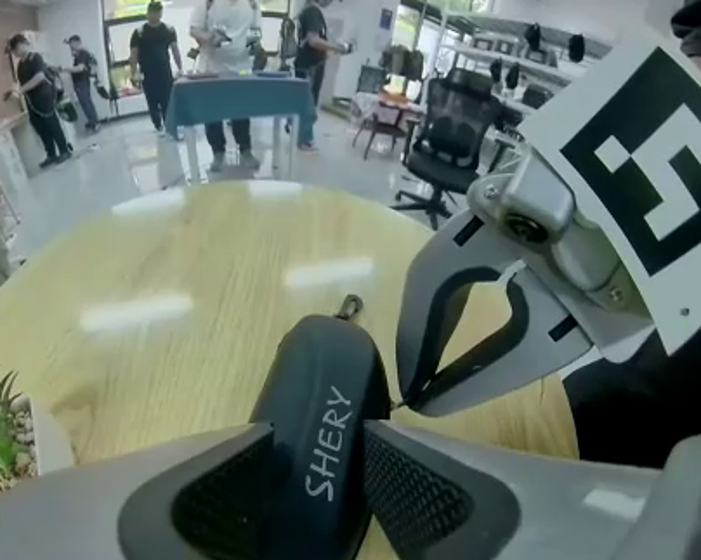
distance from camera to the round light-wood worktop @ (169, 311): 194 millimetres
the point at (172, 406) z distance from camera: 142 millimetres
distance camera to the point at (429, 345): 147 millimetres
straight-line distance the point at (98, 181) to the round light-wood worktop @ (169, 311): 2996 millimetres
camera-to-point at (92, 271) distance: 202 millimetres
